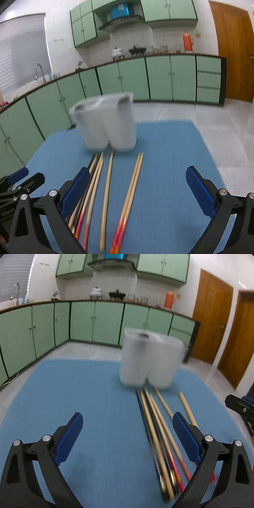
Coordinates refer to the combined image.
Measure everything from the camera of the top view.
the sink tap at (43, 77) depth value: 4.8 ft
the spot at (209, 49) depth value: 4.6 ft
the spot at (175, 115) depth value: 4.6 ft
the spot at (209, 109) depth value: 4.6 ft
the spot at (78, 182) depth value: 0.3 ft
